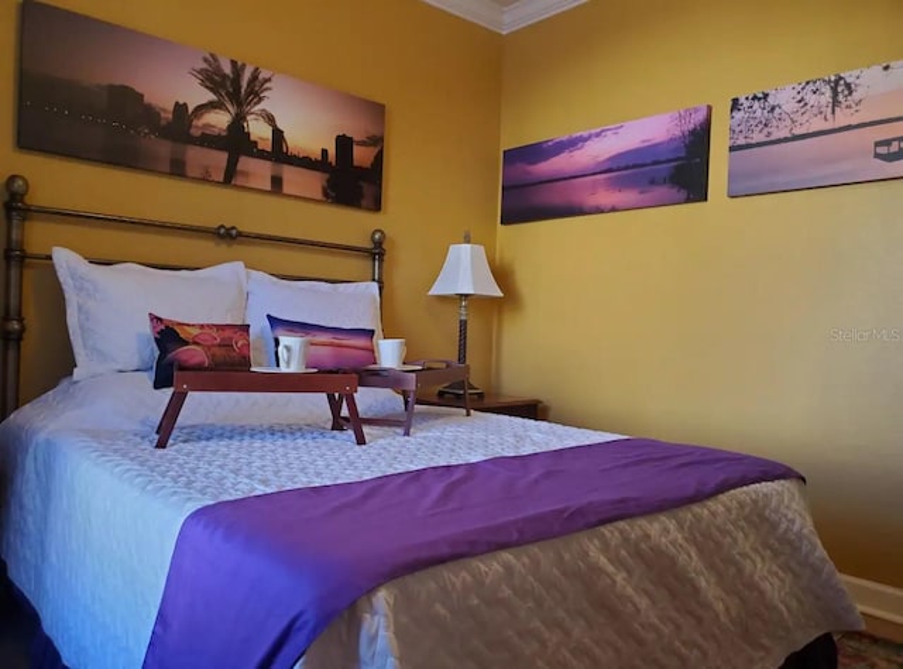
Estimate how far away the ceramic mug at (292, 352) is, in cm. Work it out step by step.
Opposite edges: (292, 336), (292, 372)
Physical size ≈ 9.8 cm
Size in the image = 372 - 336 = 36 px
Focal length ≈ 700 px
Distance = focal length · physical size / size in the image = 700 · 9.8 / 36 = 190.6 cm
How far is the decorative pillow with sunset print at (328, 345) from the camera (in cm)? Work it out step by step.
Opposite edges: (272, 339), (375, 351)
Physical size ≈ 34.4 cm
Size in the image = √((375 - 272)² + (351 - 339)²) = 104 px
Distance = focal length · physical size / size in the image = 700 · 34.4 / 104 = 231.5 cm
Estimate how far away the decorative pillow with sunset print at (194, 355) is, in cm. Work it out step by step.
Opposite edges: (157, 351), (250, 351)
Physical size ≈ 26.3 cm
Size in the image = 250 - 157 = 93 px
Distance = focal length · physical size / size in the image = 700 · 26.3 / 93 = 198.0 cm
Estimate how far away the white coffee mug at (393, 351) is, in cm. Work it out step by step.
Opposite edges: (391, 338), (391, 368)
Physical size ≈ 9.5 cm
Size in the image = 368 - 338 = 30 px
Distance = focal length · physical size / size in the image = 700 · 9.5 / 30 = 221.7 cm
